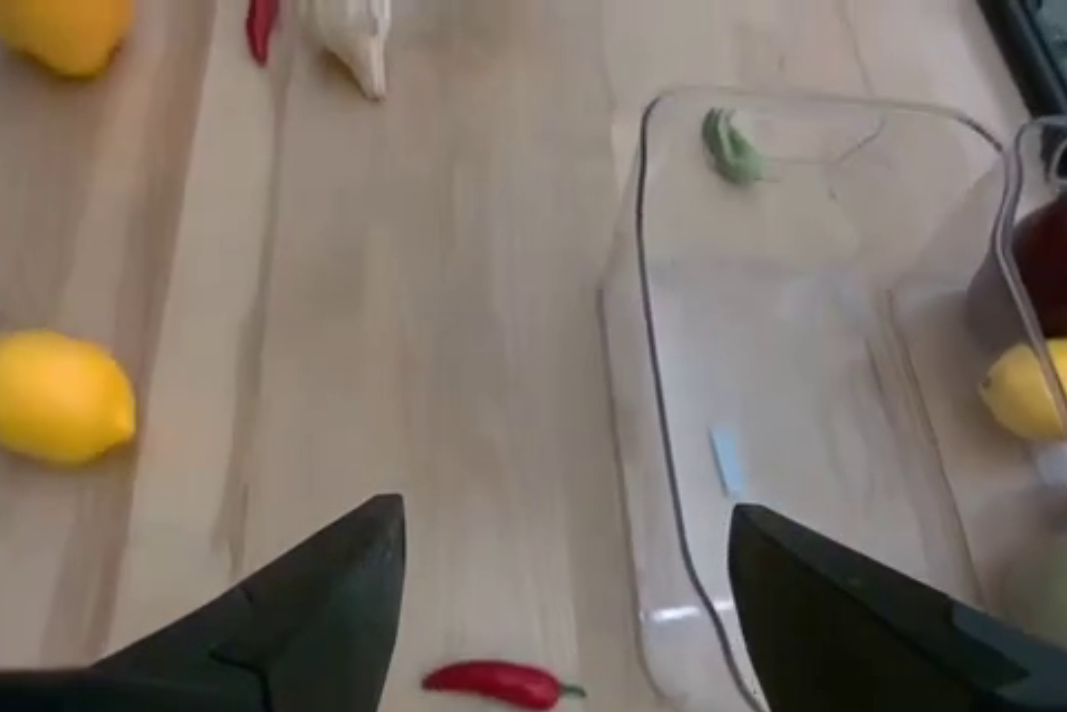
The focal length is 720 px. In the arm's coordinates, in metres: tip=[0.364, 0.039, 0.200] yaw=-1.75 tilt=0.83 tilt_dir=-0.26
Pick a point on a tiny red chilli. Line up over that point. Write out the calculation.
Tiny red chilli: at (521, 686)
Going straight down, the gripper lands at: (494, 678)
Error right in the picture ≈ 0.011 m
Error up in the picture ≈ -0.003 m
Picture right, in the arm's axes = (cos(yaw), sin(yaw)) = (cos(-1.75), sin(-1.75)) = (-0.178, -0.984)
Picture up, in the arm's axes = (-sin(yaw), cos(yaw)) = (0.984, -0.178)
Move = error right × picture right + error up × picture up = 0.011 × (-0.178, -0.984) + (-0.003) × (0.984, -0.178) = (-0.005, -0.010) m
Target = tip + move = (0.364, 0.039) + (-0.005, -0.010) = (0.359, 0.029) m
Distance to move = √((-0.005)² + (-0.010)²) = 0.011 m
Lined up before the move (within 0.02 m)? 0.011 < 0.02, so yes
